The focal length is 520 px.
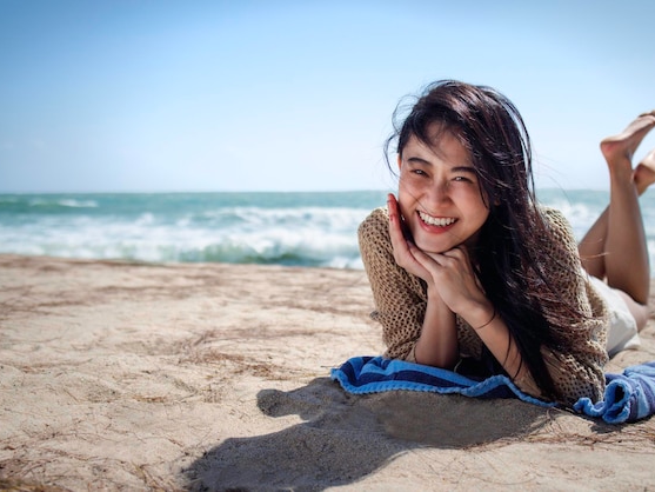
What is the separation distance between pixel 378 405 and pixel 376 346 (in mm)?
1145

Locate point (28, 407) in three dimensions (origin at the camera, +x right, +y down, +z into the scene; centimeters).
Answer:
(-122, 66, 218)

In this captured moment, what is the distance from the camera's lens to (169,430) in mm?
2019

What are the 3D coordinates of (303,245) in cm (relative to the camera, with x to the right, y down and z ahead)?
(-48, -1, 1082)

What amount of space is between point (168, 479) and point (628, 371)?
2211 millimetres

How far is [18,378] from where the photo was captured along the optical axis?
2485 millimetres

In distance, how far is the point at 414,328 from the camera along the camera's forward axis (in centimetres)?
248

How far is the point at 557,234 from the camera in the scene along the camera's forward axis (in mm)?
2278

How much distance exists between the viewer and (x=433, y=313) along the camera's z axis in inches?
90.5

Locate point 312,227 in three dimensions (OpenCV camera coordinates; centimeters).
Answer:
(-40, -48, 1391)

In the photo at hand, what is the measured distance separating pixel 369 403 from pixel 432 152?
112 centimetres

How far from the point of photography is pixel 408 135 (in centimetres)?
216

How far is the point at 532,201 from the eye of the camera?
2151mm

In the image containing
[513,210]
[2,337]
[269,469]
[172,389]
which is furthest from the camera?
[2,337]

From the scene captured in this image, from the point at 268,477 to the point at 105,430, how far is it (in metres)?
0.74

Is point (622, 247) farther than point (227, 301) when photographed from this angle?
No

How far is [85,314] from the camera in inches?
157

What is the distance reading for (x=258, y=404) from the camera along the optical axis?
7.60 feet

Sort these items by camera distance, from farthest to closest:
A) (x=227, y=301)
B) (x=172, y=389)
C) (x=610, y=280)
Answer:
(x=227, y=301)
(x=610, y=280)
(x=172, y=389)

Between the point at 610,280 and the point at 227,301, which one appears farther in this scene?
the point at 227,301

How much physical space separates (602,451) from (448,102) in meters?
1.37

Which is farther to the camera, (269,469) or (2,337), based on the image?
(2,337)

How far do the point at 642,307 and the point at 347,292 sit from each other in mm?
2665
